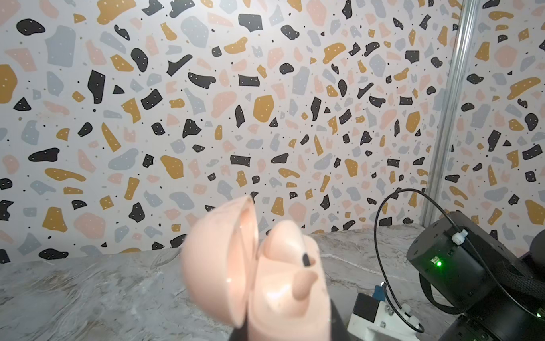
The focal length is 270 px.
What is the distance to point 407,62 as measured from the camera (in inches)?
30.38

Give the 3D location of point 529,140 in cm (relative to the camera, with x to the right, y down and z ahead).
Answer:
(68.1, -7.5, 67.0)

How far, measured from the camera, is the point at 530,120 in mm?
668

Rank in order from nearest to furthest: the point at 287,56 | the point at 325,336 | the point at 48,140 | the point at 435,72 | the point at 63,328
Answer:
1. the point at 325,336
2. the point at 63,328
3. the point at 48,140
4. the point at 287,56
5. the point at 435,72

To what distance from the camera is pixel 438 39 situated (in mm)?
782

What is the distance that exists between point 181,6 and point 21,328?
1.913ft

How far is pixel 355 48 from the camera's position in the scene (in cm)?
71.3

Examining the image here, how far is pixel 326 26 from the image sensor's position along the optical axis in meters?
0.672

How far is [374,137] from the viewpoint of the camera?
31.74 inches

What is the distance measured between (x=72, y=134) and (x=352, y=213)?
0.743m

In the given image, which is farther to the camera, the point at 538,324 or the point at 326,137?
the point at 326,137

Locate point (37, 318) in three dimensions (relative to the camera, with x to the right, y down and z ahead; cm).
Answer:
(-36.5, 21.5, 44.4)

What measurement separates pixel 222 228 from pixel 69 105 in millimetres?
629

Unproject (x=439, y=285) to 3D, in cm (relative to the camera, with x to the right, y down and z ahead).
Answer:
(16.1, 10.3, 25.0)

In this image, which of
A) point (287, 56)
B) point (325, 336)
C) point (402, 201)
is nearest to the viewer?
point (325, 336)

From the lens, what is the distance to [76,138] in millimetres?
570

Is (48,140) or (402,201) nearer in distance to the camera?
(48,140)

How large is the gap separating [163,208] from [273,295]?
64.8 centimetres

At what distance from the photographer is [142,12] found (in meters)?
0.542

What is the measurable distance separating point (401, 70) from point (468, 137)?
298mm

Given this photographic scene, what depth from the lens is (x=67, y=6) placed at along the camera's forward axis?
507 mm

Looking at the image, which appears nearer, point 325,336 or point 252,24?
point 325,336

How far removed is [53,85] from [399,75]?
84.0cm
